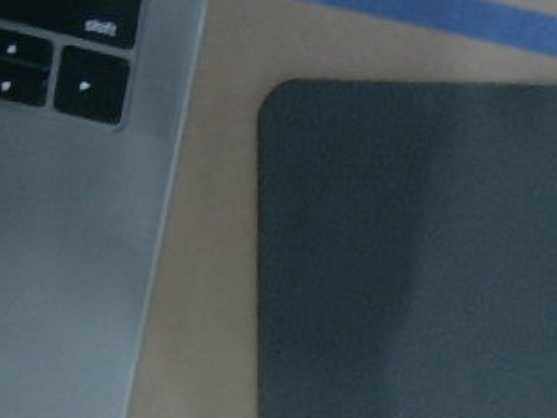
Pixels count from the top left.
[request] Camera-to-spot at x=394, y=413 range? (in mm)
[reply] 240 mm
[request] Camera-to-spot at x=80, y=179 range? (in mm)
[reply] 231 mm
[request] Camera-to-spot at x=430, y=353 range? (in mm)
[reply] 237 mm
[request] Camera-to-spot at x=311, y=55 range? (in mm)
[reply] 227 mm
